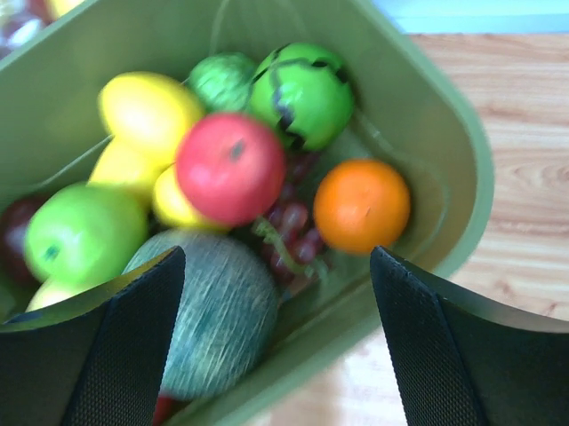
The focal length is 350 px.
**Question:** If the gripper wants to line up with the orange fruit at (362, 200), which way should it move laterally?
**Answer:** right

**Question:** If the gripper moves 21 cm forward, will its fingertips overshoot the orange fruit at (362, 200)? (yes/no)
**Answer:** yes

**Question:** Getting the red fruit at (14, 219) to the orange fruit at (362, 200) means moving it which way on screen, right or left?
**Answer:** right

